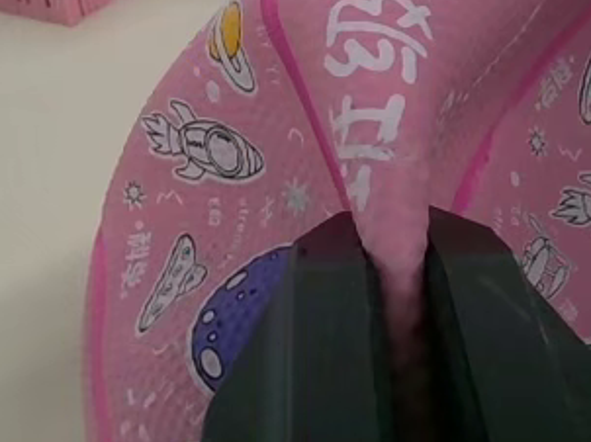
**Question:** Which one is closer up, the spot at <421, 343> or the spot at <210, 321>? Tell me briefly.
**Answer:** It's the spot at <421, 343>.

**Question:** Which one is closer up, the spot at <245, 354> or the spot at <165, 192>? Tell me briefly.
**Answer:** It's the spot at <245, 354>.

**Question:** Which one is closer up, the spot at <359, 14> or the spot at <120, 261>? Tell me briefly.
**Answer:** It's the spot at <359, 14>.

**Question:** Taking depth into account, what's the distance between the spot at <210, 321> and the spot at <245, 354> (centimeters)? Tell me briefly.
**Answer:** Just about 5.1 cm.

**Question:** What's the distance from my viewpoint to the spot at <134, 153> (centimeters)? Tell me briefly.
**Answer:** The camera is 14.2 cm from the spot at <134, 153>.

